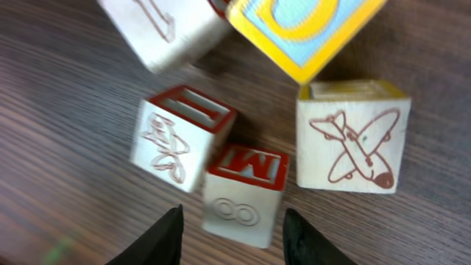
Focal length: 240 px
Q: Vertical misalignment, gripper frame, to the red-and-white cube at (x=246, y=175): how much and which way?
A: The red-and-white cube at (x=246, y=175) is 0.7 inches up.
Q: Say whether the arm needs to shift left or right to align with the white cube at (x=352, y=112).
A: Right, that's it.
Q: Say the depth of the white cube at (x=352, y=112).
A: The white cube at (x=352, y=112) sits about 2.6 inches away.
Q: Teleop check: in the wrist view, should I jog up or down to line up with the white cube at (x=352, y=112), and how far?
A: Should be 1.9 inches up.
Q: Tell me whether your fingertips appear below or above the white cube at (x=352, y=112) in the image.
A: The fingertips appear below the white cube at (x=352, y=112) in the image.
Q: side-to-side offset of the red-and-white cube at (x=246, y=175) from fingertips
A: About 0.2 inches right, I think.
